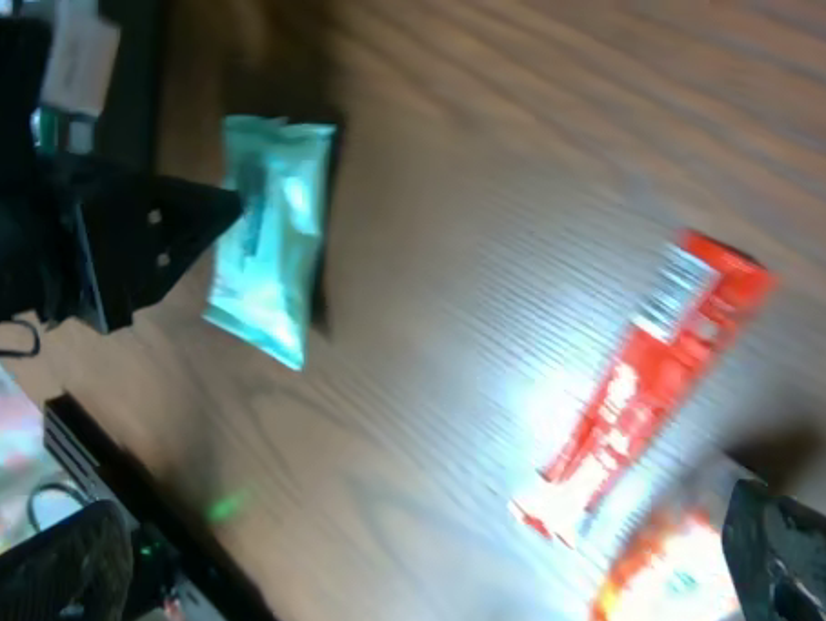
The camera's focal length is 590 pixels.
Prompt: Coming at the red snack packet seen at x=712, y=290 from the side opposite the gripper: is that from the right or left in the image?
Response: right

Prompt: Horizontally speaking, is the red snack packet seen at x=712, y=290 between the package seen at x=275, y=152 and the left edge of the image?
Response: no

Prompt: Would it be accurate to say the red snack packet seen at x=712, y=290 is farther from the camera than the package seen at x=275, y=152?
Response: no

